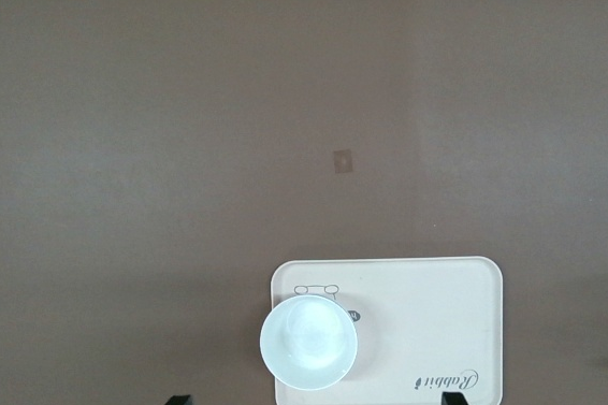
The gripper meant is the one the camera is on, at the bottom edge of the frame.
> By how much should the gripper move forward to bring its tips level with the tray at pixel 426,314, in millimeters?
391 millimeters
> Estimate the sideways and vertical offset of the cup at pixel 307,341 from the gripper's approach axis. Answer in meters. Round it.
0.04 meters left, then 0.10 meters down
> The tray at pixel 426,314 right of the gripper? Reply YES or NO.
YES
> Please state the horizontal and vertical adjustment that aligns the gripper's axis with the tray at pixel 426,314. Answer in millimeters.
118 millimeters right, then 66 millimeters down
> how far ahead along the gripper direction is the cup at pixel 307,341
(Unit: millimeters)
378 millimeters
